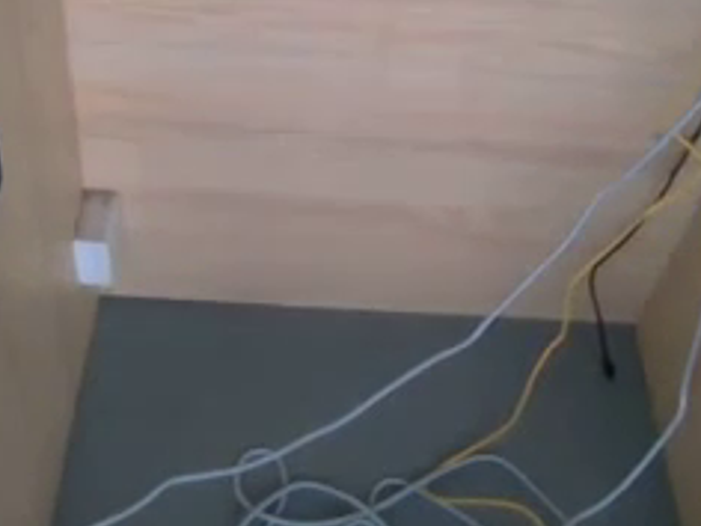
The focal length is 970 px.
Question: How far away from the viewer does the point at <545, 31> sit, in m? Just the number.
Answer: 1.02

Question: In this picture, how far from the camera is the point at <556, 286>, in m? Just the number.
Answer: 1.33

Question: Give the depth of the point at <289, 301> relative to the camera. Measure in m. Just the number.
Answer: 1.36

